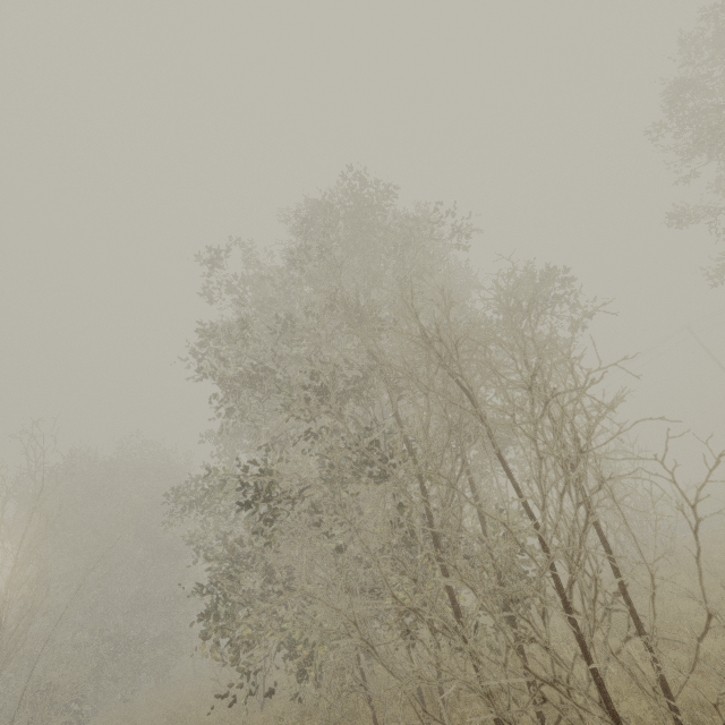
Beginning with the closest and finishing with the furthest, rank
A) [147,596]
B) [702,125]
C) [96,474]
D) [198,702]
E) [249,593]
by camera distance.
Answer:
[249,593] < [702,125] < [198,702] < [147,596] < [96,474]

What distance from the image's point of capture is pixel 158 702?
17766 millimetres

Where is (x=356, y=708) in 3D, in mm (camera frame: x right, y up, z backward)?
(-163, -9040, -9469)

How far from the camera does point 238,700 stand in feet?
47.4

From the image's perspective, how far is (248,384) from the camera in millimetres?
8844

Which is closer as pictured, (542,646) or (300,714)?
(542,646)

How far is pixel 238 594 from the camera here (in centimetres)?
906

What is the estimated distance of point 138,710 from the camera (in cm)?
1867

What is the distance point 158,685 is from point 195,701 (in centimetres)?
964

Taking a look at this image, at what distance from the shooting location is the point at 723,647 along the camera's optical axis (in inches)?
261

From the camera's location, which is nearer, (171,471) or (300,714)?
(300,714)

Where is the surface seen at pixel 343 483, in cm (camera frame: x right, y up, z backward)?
(-38, -244, -734)

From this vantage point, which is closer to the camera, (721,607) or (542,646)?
(542,646)

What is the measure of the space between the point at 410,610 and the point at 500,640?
25.6 ft

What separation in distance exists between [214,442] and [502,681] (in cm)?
1472

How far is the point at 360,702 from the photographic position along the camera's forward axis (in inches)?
373

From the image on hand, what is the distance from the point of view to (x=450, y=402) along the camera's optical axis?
18.6 ft

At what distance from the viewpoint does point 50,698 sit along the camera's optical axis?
11.2 m

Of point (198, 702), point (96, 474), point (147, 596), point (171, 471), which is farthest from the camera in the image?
point (171, 471)

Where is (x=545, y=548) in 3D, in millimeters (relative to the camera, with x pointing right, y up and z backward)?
(2141, -2181, -4242)

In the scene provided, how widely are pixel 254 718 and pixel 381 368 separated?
12.0m

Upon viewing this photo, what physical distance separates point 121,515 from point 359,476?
13312 millimetres
